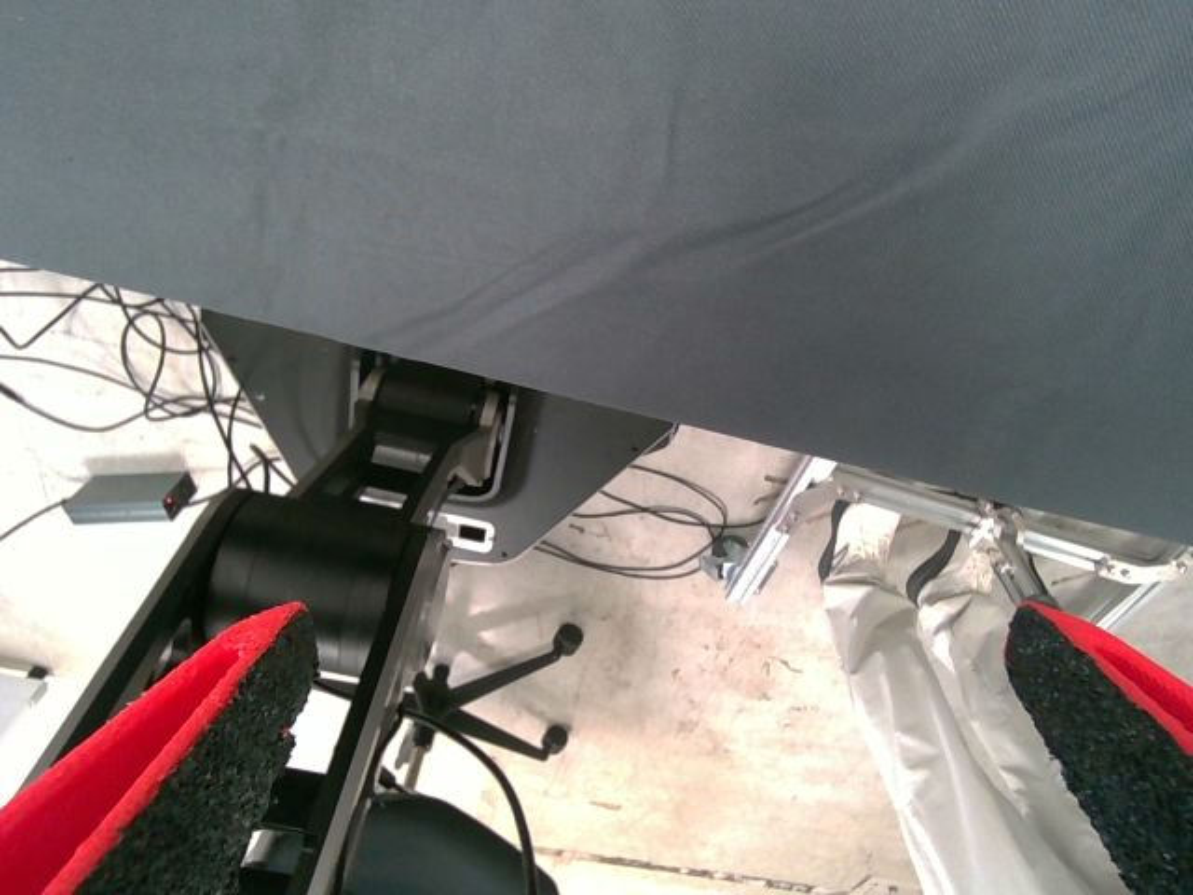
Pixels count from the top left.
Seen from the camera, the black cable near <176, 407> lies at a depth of 1310 millimeters.
